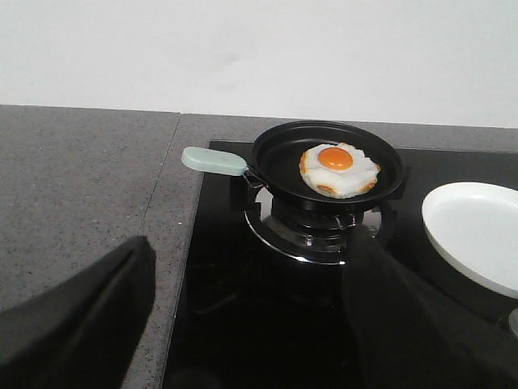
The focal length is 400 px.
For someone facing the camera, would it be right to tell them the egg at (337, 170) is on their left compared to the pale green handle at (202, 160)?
Yes.
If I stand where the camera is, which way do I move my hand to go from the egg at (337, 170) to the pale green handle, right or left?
Left.
